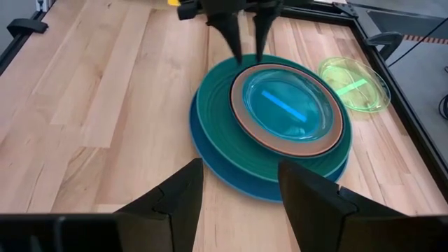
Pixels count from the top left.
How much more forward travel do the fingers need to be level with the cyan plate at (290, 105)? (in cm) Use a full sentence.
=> Counting only the direction the gripper points, the cyan plate at (290, 105) is ahead of the jaw tips by 27.5cm.
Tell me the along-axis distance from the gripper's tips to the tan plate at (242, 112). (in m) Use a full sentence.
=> Along the tool axis, the tan plate at (242, 112) sits beyond the tool tip by 0.227m.
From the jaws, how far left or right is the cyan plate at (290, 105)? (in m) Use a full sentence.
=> Taken left-right from the claw, the cyan plate at (290, 105) is located 0.105m right.
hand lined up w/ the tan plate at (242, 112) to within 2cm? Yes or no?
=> No
